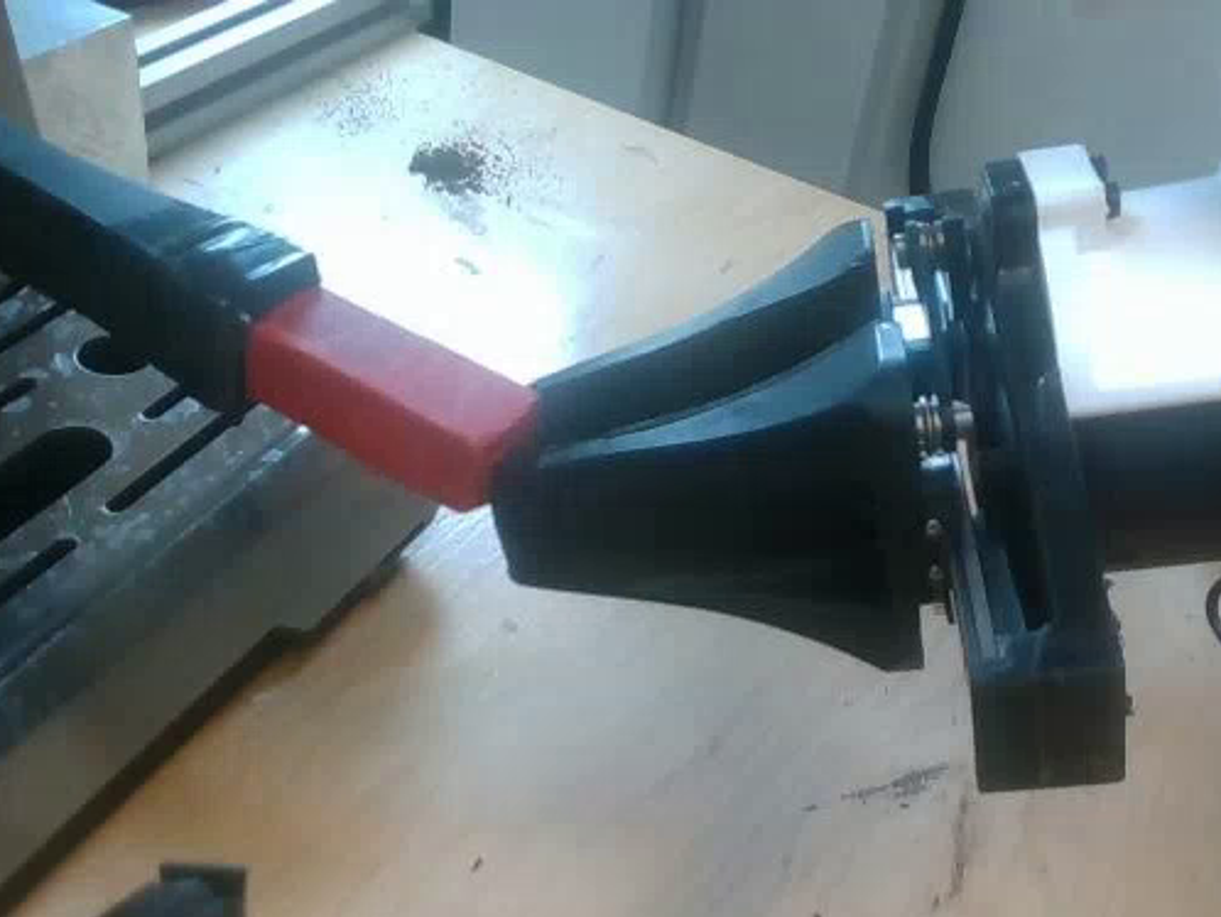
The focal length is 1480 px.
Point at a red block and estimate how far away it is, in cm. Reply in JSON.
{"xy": [388, 405], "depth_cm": 24.7}
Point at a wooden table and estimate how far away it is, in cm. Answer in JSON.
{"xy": [646, 883], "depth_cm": 37.1}
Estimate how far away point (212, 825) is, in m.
0.360
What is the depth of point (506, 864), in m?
0.368
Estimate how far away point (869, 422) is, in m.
0.219
